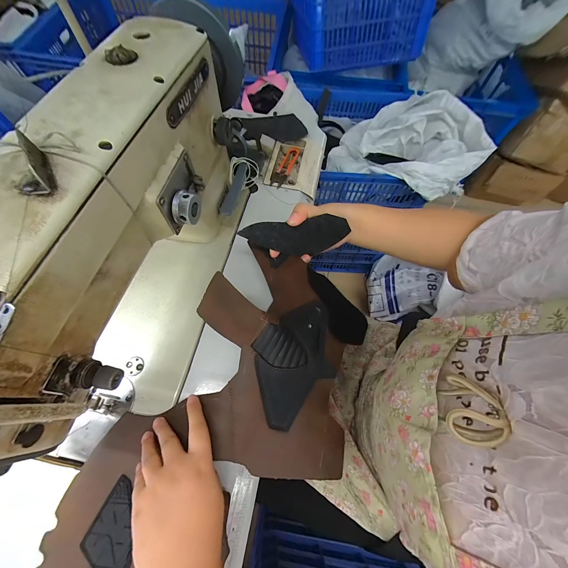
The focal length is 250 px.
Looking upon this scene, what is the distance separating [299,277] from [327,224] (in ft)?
0.289

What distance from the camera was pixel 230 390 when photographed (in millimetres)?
317

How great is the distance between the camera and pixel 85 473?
287mm

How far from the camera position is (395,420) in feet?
0.850

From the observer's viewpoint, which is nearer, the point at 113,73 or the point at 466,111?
the point at 113,73

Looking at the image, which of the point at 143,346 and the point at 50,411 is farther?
the point at 143,346

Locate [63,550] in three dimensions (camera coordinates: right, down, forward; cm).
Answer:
(-23.0, 27.8, 26.1)

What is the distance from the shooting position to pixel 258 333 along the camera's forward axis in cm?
32.2

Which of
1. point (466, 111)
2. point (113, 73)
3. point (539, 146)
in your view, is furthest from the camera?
point (539, 146)

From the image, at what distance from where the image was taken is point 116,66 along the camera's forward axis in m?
0.235

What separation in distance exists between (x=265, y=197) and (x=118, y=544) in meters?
0.500

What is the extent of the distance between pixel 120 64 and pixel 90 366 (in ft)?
0.927

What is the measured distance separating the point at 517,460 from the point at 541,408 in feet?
0.130

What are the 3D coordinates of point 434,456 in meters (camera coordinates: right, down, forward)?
(0.136, 0.156, 0.226)

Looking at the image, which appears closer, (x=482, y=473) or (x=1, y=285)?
(x=1, y=285)

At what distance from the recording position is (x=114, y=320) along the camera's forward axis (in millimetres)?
368

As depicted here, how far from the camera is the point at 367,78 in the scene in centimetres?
101.3

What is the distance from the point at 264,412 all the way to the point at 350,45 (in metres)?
1.264

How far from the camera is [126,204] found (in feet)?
0.738

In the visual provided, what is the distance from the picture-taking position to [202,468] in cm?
24.8

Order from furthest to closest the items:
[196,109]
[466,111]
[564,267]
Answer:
1. [466,111]
2. [196,109]
3. [564,267]

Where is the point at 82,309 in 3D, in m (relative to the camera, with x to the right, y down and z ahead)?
(-0.174, 0.022, 0.216)

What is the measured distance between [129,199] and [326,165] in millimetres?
683
